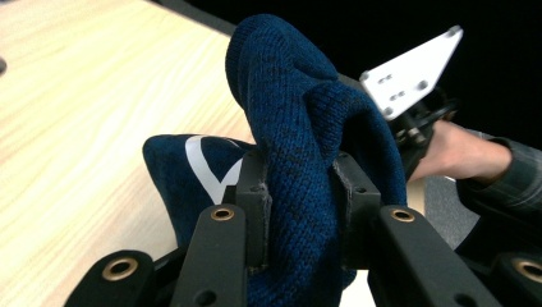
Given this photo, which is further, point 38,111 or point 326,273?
point 38,111

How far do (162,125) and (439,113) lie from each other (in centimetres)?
27.5

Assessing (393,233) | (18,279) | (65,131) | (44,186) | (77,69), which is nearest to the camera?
(393,233)

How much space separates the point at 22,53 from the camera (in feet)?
1.059

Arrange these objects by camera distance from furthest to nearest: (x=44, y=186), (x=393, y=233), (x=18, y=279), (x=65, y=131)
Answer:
(x=65, y=131) > (x=44, y=186) > (x=18, y=279) > (x=393, y=233)

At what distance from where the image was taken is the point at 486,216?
351mm

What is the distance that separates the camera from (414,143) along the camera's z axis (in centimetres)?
25.2

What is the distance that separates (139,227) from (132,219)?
0.010 m

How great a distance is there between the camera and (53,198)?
0.765 feet

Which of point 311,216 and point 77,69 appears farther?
point 77,69

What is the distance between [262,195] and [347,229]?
0.027 metres

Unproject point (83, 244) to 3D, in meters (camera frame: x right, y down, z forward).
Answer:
(-0.148, 0.072, 0.218)

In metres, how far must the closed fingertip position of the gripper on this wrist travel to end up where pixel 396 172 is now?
0.045

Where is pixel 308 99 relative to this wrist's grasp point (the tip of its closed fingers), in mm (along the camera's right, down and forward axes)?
(3, -26, -17)

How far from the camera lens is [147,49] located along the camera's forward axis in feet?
1.249

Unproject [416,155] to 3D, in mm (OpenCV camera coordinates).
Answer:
(135, 2, 258)

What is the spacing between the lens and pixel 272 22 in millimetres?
128

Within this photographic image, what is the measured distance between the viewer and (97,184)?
250mm

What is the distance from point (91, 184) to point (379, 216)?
25.9cm

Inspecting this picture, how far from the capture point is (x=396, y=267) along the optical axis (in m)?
0.060

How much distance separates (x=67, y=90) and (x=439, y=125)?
40.0 centimetres

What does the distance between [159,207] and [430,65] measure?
26.4 cm

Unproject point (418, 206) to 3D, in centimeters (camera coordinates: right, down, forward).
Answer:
(17.6, 6.3, 32.9)

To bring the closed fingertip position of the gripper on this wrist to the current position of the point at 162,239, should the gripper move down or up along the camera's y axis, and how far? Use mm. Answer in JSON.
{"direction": "down", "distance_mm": 66}

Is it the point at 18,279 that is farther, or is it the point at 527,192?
the point at 527,192

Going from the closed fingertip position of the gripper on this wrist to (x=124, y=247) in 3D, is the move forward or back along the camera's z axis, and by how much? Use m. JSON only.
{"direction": "forward", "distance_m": 0.110}

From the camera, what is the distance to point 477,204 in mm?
341
